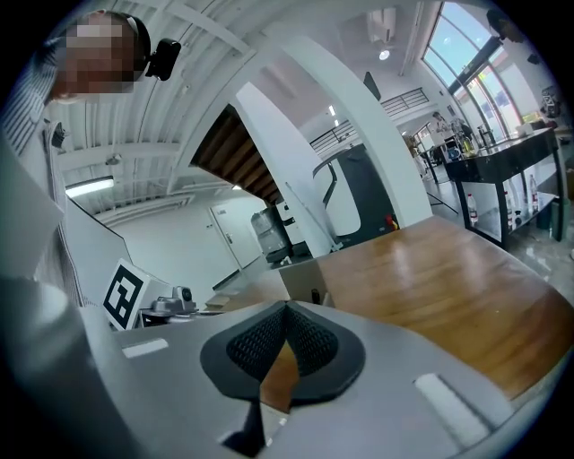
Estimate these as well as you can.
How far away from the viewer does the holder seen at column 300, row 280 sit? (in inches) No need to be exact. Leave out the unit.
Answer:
9
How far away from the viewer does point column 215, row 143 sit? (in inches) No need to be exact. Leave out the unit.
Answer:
71
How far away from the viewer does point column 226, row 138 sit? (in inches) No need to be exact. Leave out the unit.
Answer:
71
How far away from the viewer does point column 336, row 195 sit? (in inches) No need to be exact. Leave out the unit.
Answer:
51
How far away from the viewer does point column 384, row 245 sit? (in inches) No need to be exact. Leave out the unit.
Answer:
17
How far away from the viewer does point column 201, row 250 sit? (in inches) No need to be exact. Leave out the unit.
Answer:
114
